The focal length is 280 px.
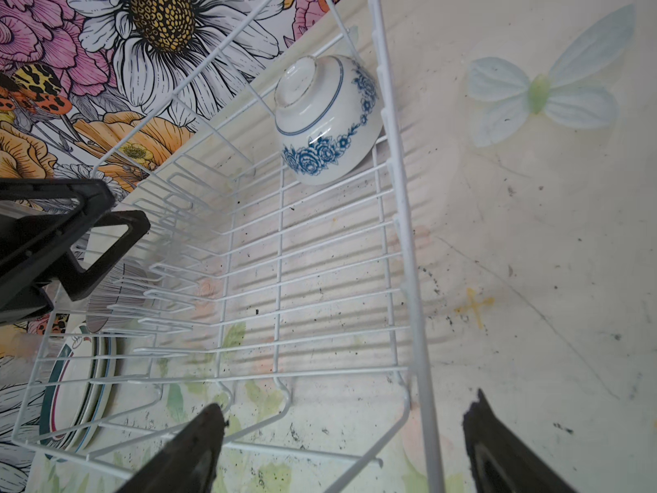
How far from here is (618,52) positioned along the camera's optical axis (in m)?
0.18

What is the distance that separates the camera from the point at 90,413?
1.324ft

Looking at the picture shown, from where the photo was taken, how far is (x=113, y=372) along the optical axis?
0.44 meters

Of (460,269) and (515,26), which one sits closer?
(460,269)

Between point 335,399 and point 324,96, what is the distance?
0.758 feet

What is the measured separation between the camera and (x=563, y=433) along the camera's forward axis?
138mm

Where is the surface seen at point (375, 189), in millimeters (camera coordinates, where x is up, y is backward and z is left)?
(49, -262, -45)

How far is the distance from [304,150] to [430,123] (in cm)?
11.6

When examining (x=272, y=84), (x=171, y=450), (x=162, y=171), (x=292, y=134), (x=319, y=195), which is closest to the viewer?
(x=171, y=450)

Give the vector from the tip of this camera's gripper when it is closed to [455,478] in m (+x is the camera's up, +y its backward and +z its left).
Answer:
(-0.078, -0.068, -0.075)

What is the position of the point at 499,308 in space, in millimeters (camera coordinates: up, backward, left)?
(-38, -173, -113)

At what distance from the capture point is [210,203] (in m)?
0.44

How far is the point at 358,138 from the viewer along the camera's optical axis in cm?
23.8

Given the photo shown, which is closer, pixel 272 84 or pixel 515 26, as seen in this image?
pixel 515 26

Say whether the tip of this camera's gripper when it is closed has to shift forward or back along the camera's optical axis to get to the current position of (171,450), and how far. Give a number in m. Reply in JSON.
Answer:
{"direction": "back", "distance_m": 0.021}

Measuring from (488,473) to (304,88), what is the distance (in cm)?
25.0

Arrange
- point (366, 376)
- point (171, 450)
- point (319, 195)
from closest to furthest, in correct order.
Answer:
1. point (171, 450)
2. point (366, 376)
3. point (319, 195)

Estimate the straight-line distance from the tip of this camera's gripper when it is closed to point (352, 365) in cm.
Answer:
13.7

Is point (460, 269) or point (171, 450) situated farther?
point (460, 269)

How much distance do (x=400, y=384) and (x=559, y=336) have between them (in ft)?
0.33

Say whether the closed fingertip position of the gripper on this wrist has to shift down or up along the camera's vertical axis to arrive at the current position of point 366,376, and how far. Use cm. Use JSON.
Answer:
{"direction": "down", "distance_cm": 4.1}

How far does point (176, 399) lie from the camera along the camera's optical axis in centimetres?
34.4

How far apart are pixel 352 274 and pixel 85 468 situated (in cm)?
52.4

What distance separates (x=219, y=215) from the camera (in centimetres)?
41.3

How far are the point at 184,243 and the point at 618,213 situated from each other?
492 mm

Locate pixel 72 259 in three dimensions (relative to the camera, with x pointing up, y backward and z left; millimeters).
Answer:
(-10, -227, 199)

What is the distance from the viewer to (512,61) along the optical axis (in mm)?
221
